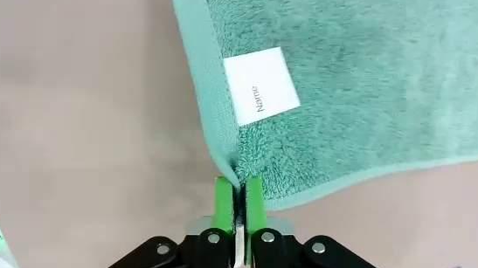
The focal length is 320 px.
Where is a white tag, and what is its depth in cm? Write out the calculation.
Pixel: (261, 85)
Edges: (254, 52), (269, 116)
Span in pixels = √((269 - 254)² + (116 - 52)²) = 66 px
Actual span ≈ 3.8 cm
Depth = focal length · actual span / span in pixels = 320 · 3.8 / 66 = 18.4 cm
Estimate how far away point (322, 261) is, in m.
0.092
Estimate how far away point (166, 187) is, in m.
0.206
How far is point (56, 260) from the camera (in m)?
0.228
